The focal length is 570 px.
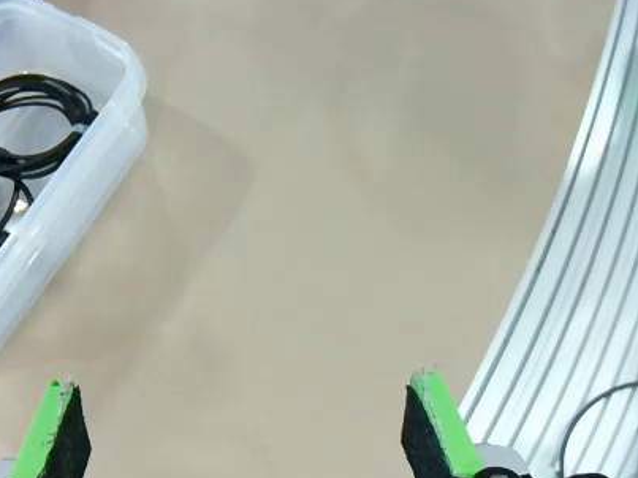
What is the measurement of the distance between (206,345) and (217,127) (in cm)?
20.3

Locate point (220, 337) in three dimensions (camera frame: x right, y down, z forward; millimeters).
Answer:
(-80, 82, 466)

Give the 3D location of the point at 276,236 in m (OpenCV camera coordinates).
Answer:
(-0.036, -0.002, 0.493)

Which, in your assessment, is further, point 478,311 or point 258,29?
point 258,29

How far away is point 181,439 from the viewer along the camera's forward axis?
439mm

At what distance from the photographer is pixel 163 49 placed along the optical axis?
55.2cm

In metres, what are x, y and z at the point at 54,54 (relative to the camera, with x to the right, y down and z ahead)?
(-0.246, -0.177, 0.484)

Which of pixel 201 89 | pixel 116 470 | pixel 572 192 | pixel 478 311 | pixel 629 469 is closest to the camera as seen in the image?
pixel 116 470

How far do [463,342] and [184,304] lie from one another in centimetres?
23.7

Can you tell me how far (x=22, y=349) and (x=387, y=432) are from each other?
324 mm

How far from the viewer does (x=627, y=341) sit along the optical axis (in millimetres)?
621

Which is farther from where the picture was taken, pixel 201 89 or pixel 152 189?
pixel 201 89

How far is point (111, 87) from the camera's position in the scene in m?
0.485

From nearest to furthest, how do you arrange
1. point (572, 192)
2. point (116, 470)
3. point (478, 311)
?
point (116, 470) < point (478, 311) < point (572, 192)

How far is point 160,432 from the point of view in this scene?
0.440 m

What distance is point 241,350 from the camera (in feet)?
1.517

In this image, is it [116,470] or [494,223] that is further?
[494,223]

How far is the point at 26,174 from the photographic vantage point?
447 millimetres

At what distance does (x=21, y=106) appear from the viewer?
494 millimetres

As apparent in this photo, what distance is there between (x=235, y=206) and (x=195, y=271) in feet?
0.221

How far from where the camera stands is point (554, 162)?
0.522 meters

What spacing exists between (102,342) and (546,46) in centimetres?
53.4

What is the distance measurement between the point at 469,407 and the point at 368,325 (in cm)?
21.3
